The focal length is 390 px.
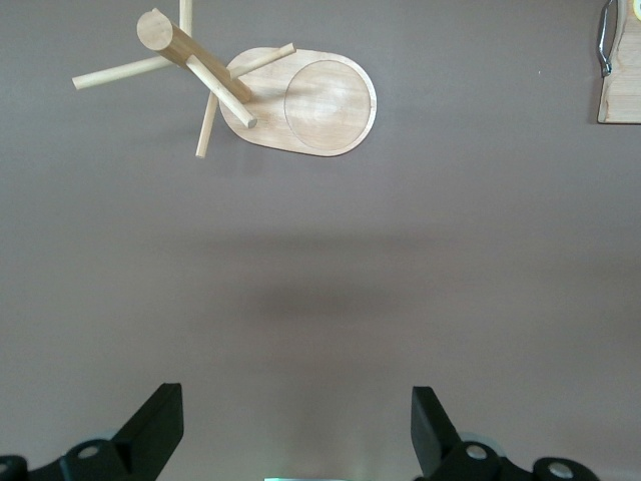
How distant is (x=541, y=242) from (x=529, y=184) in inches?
3.54

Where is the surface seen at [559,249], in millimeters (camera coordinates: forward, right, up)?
(583, 356, -6)

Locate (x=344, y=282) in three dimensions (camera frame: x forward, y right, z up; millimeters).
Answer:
(598, 31, -57)

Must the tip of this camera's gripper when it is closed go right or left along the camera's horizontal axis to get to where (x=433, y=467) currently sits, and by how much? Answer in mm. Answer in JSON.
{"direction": "right", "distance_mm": 44}

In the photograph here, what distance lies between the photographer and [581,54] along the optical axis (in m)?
0.518

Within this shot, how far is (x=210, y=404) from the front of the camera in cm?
65.2

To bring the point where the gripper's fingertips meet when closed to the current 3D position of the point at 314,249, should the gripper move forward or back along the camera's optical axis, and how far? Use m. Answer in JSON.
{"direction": "forward", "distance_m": 0.421}

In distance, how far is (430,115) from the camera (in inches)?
21.19

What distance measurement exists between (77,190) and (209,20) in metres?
0.309

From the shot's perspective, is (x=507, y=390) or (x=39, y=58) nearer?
(x=39, y=58)

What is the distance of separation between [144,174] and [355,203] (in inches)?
12.15

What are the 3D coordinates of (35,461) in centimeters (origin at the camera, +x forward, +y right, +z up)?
(67.9, -50.7, -38.1)

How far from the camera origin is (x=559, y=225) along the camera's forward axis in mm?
574

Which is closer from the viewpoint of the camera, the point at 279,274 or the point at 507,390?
the point at 279,274

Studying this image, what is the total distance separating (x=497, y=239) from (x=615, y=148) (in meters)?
0.204

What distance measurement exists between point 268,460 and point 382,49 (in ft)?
2.245

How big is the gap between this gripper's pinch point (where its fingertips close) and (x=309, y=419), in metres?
0.547

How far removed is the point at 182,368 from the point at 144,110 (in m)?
0.403

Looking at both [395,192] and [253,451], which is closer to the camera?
[395,192]

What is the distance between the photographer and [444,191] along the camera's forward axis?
563 millimetres

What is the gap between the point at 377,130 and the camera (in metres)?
0.544

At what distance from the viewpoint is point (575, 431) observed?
66.0 cm

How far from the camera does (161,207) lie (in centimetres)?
57.3

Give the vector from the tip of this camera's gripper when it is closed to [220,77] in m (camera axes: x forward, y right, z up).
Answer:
(0.219, -0.092, 0.228)

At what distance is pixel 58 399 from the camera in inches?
25.60
